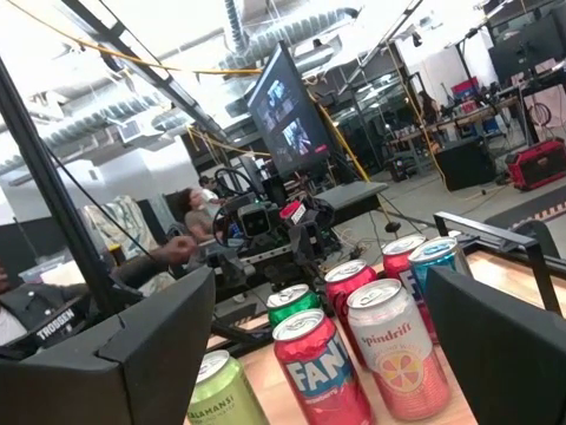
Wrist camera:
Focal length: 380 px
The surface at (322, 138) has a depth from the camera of 44.6in.
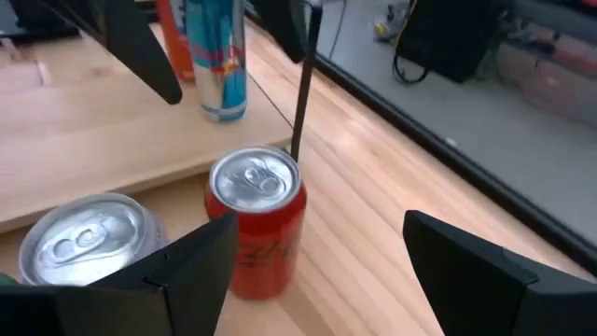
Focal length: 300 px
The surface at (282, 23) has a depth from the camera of 5.7in.
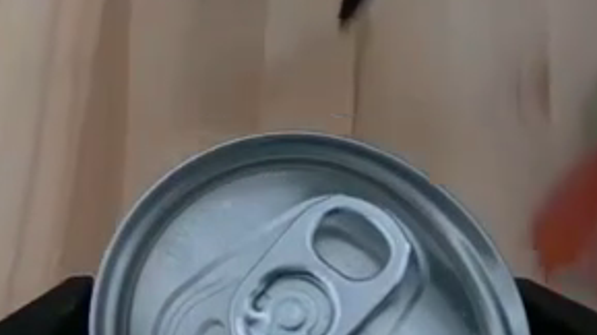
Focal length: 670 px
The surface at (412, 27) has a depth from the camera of 13.8in.
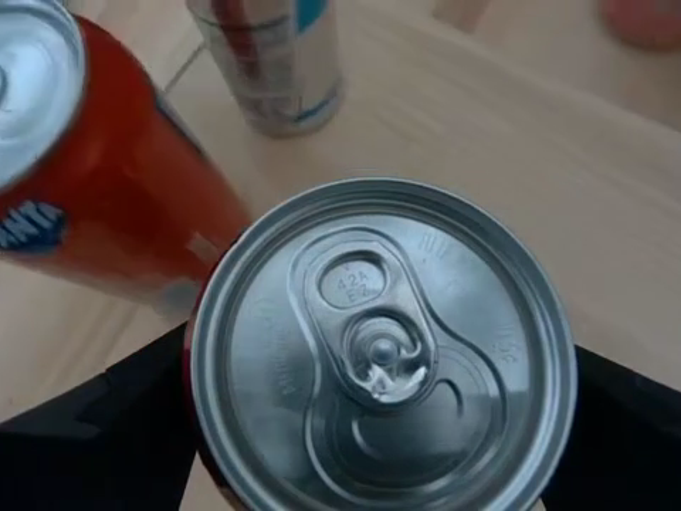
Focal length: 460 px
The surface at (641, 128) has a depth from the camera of 8.6in.
